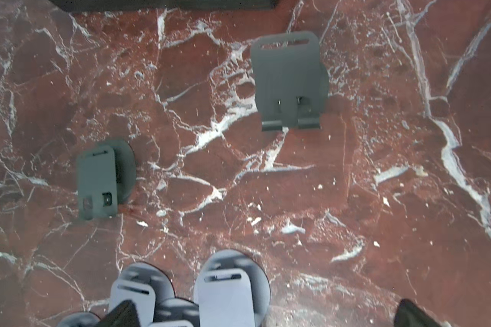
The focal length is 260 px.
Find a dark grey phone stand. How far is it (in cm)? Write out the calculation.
Pixel: (291, 76)
Edges: (285, 33), (296, 127)
Size in pixels = √((296 - 285)² + (127 - 33)²) = 95 px
Real size ≈ 8.4 cm
Distance = focal length · real size / size in pixels = 260 · 8.4 / 95 = 23.0 cm
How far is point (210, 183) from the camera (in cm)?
30.4
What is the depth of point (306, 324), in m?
0.261
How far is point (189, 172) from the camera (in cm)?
31.2
